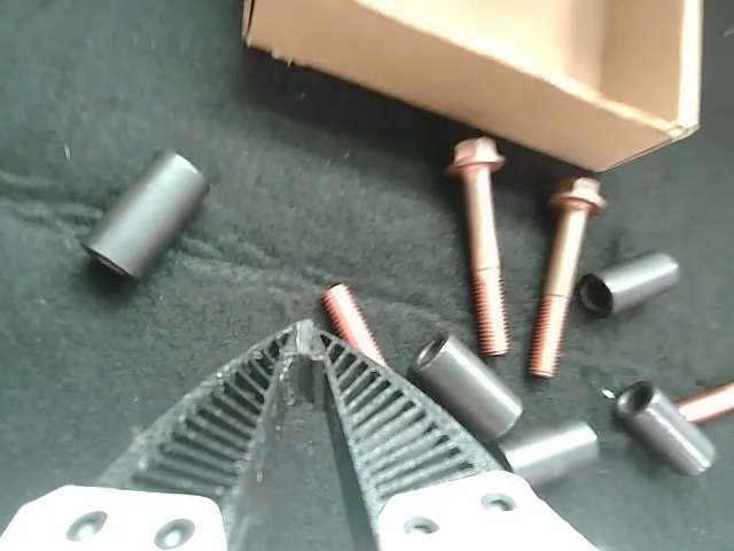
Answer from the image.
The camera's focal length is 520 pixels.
Query: How far away does point [680, 530] sit from the point where this was shot, in cm?
Result: About 18.2 centimeters
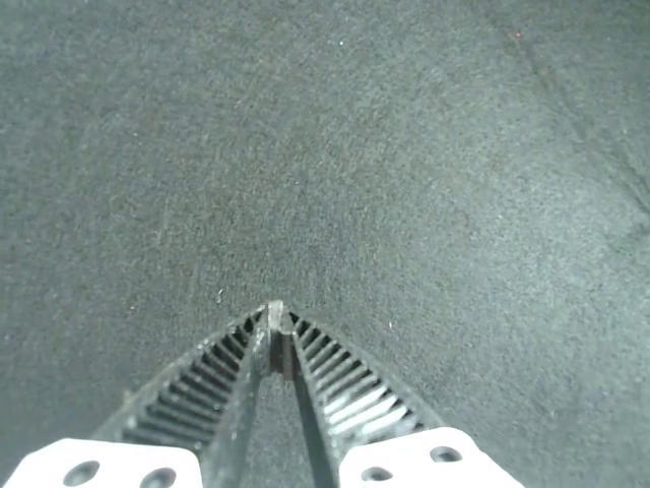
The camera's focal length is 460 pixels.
Query: How far away does point [384, 334] sit from the point where this was shot, in cm?
Result: About 16.4 centimeters
